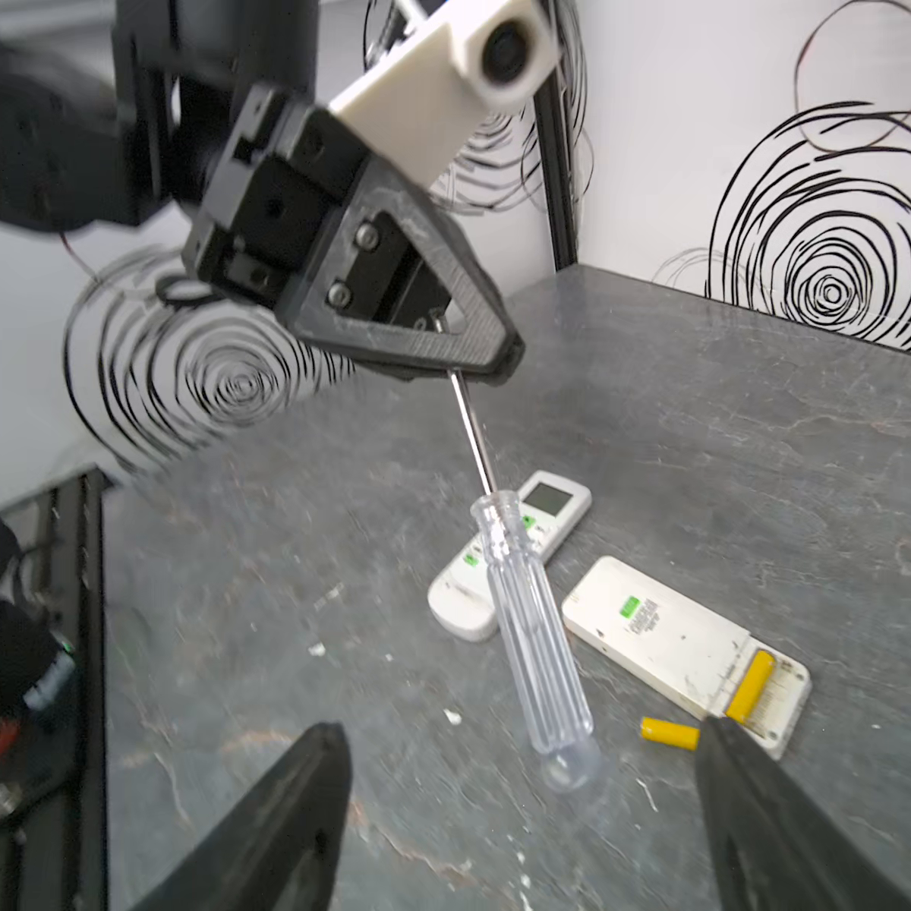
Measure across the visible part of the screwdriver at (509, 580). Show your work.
True span ~ 1.7 cm
Opposite edges: (488, 586), (545, 571)
Span in the image = sqrt((545 - 488)**2 + (586 - 571)**2) = 59 px
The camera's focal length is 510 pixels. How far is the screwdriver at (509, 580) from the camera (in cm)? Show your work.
Distance = focal length * true span / span in the image = 510 * 1.7 / 59 = 14.7 cm
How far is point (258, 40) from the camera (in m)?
0.199
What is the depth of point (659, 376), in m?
0.545
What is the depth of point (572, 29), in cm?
71.3
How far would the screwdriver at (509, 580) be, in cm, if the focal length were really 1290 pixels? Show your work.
Distance = focal length * true span / span in the image = 1290 * 1.7 / 59 = 37.2 cm
